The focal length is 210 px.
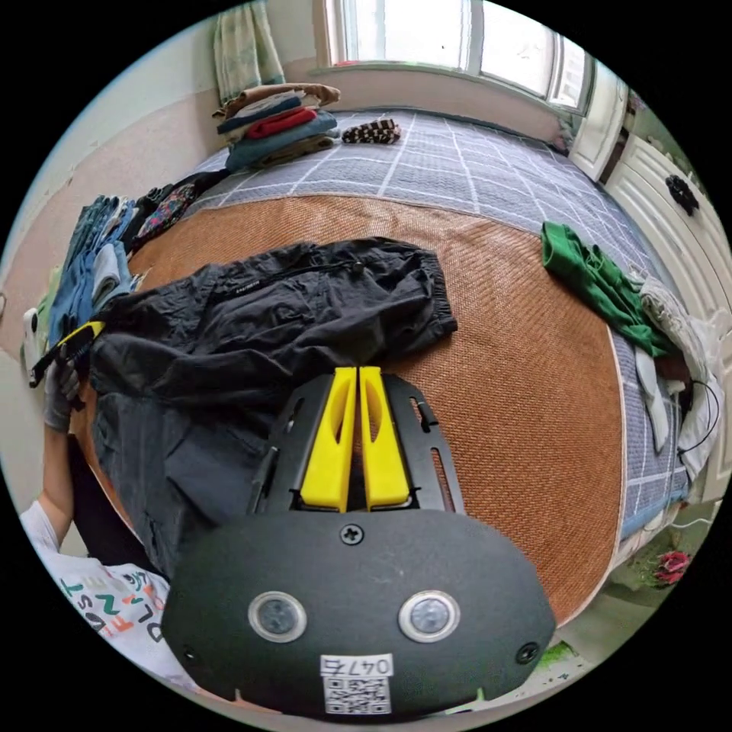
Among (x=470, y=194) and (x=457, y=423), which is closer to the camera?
(x=457, y=423)

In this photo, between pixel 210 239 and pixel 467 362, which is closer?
pixel 467 362

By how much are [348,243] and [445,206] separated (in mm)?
308

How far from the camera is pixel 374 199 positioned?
44.9 centimetres

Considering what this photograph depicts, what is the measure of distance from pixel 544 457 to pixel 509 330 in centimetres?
21.8

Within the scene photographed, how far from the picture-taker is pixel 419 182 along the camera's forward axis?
0.491 metres

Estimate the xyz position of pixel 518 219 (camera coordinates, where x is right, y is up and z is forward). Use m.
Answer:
(0.429, 0.440, 0.430)

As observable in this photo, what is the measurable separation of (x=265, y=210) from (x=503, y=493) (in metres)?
0.815

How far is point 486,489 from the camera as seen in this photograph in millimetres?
247

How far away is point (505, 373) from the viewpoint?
29.8cm

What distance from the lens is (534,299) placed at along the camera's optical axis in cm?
33.8

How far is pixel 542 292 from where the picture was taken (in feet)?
1.125

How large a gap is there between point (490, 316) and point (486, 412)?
0.167m

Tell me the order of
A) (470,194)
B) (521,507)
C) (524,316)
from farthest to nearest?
(470,194) > (524,316) > (521,507)

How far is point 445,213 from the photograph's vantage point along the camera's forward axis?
0.428 metres

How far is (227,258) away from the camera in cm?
39.5

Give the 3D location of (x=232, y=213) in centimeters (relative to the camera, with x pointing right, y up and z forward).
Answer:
(-41.7, 48.7, 46.5)

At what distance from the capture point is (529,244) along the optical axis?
0.393m

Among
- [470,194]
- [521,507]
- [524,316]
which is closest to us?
[521,507]

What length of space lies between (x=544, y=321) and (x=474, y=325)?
0.535ft

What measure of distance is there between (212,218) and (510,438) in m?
0.948

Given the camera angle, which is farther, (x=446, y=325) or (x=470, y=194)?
(x=470, y=194)

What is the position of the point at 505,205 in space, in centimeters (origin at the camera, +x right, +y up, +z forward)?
(41.7, 50.9, 45.4)
